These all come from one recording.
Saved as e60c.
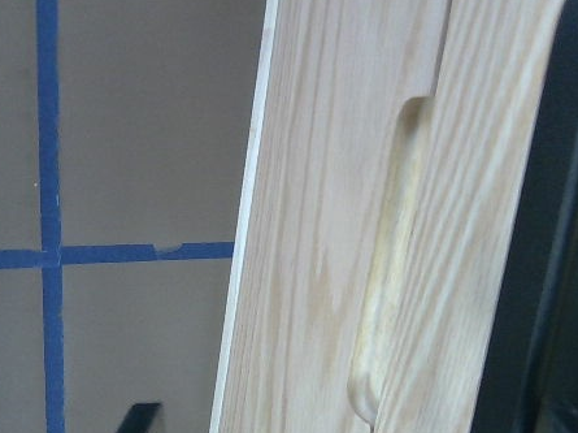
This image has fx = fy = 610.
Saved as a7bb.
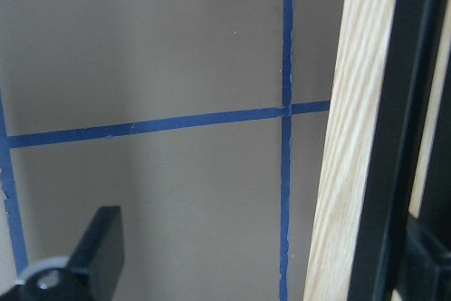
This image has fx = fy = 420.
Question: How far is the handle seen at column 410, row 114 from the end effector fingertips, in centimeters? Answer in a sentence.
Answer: The gap is 7 cm.

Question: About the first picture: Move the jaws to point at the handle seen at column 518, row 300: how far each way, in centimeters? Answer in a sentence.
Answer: It needs 4 cm right and 4 cm up.

